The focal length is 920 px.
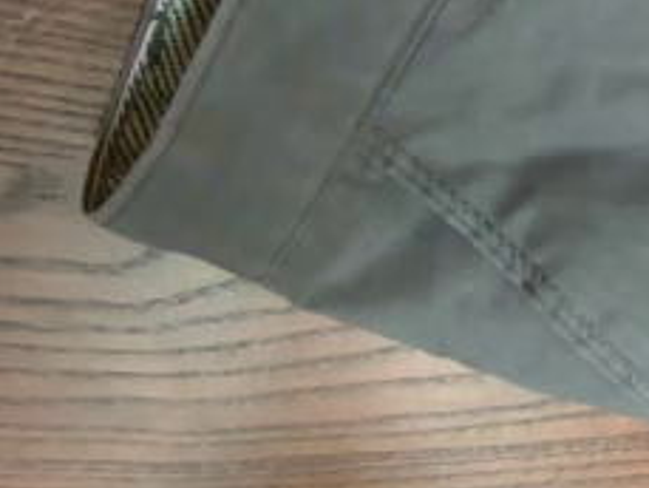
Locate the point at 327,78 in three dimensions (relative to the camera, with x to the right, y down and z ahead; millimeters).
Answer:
(2, -34, 197)

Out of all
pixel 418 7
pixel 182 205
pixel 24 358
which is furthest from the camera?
pixel 24 358

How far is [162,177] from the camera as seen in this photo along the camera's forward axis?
20.9 cm

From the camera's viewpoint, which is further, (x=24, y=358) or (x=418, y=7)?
(x=24, y=358)

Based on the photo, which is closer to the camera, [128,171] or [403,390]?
[128,171]

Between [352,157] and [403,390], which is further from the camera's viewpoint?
[403,390]

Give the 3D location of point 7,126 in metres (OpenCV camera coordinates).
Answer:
(-0.061, -0.023, 0.204)

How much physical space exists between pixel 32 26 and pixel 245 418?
104 millimetres

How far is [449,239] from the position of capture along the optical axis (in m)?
0.22

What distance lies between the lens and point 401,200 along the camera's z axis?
0.21 meters

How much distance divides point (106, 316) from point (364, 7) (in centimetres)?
9.4

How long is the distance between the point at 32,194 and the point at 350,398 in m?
0.09

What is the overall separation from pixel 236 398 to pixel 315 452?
0.03 metres

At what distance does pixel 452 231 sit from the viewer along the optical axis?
21.5cm

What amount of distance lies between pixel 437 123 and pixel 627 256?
0.06 metres

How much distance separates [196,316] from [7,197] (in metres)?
0.05

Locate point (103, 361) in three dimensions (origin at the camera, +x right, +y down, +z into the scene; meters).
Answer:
(-0.050, 0.028, 0.235)

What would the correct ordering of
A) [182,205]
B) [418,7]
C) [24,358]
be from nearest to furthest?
[418,7] → [182,205] → [24,358]

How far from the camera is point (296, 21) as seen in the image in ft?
0.63

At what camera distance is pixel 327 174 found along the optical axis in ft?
0.69

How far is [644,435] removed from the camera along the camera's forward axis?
249 millimetres

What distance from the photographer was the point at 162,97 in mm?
200

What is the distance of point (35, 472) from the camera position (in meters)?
0.25
